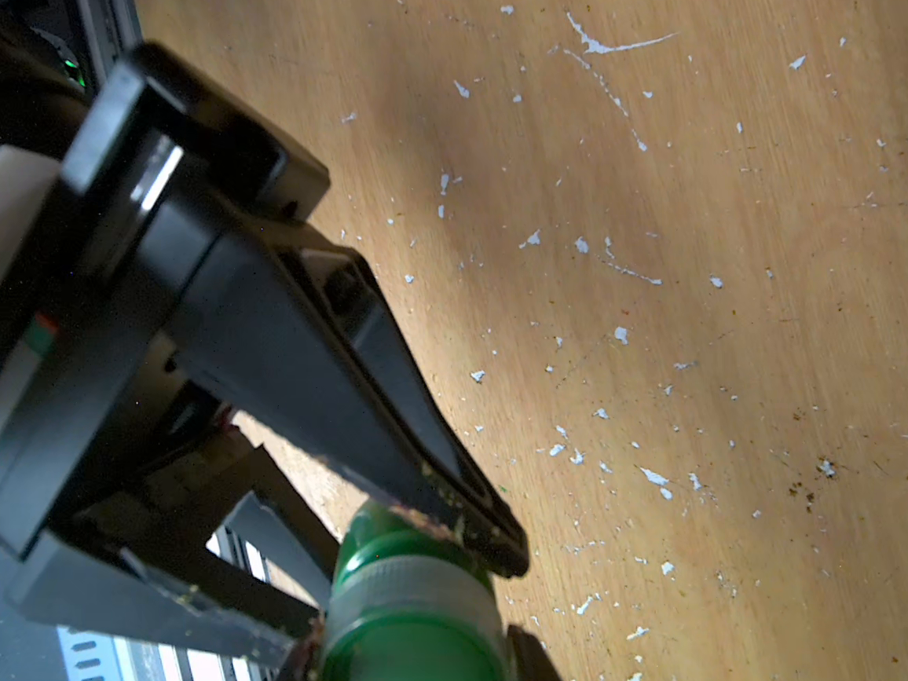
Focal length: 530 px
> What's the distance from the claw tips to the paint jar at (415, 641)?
Close to 1.7 centimetres.
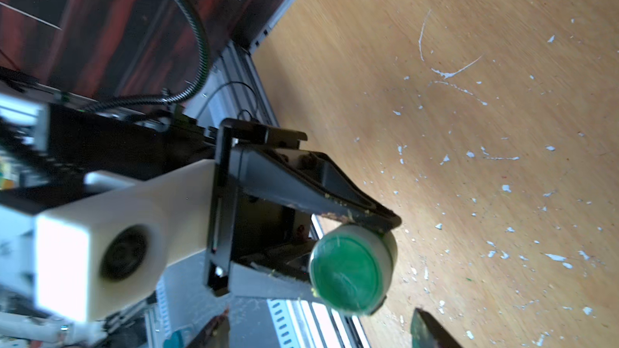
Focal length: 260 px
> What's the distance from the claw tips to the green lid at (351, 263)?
Close to 2.6 centimetres.
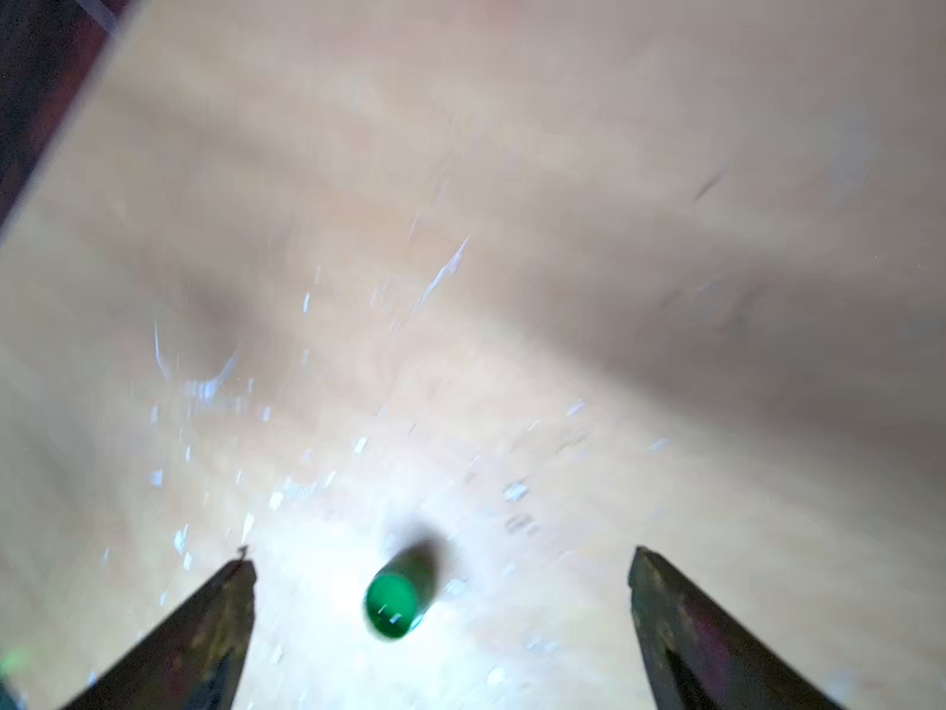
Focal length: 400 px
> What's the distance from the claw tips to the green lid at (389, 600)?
Close to 13.4 centimetres.
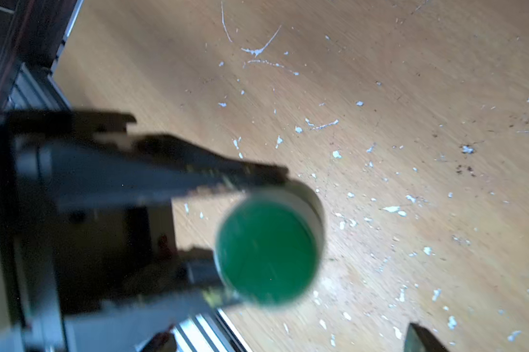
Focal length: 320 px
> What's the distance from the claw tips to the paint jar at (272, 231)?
Close to 3.4 centimetres.
